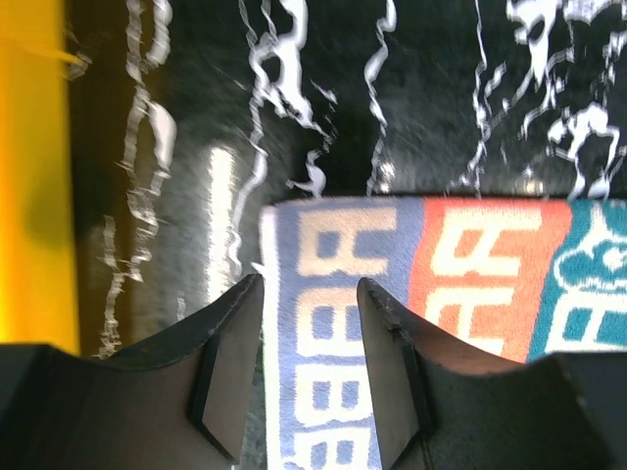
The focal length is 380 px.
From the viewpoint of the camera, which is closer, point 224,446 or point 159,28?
point 224,446

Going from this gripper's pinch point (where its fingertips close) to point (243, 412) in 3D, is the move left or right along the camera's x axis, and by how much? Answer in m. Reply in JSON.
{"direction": "left", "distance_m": 0.020}

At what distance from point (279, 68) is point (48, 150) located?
0.319 feet

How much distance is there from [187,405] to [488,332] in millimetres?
158

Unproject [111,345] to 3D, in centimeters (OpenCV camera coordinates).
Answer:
(-10.7, 5.6, 19.8)

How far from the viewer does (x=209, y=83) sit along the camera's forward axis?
158mm

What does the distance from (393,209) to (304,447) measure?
0.456 ft

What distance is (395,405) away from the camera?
0.284ft

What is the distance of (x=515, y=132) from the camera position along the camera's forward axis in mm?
162

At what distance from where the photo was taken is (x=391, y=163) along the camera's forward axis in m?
0.167

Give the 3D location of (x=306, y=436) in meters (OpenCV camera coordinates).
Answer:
(-0.005, 0.107, 0.205)

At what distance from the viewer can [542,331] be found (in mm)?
182

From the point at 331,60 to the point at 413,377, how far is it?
0.130 meters

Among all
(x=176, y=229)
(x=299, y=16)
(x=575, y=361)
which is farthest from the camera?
(x=176, y=229)

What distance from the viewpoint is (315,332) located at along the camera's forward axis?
0.187 m

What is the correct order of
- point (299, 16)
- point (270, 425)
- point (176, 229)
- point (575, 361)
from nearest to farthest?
1. point (575, 361)
2. point (299, 16)
3. point (176, 229)
4. point (270, 425)

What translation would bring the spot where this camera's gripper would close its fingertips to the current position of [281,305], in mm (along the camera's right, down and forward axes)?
(-14, 14, 37)

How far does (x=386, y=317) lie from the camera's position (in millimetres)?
101

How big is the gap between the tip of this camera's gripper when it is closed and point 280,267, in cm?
3.6

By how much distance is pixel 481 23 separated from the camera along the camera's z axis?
15.0 centimetres

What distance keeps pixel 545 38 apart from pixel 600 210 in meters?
0.078

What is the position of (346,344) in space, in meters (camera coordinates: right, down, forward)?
(0.015, 0.052, 0.188)

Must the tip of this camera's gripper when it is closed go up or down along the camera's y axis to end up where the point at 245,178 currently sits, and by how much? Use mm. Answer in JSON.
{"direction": "up", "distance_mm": 46}

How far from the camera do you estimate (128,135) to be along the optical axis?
165 mm

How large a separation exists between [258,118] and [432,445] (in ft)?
0.451

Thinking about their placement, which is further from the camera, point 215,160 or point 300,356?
point 300,356

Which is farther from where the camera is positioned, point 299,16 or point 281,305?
point 281,305
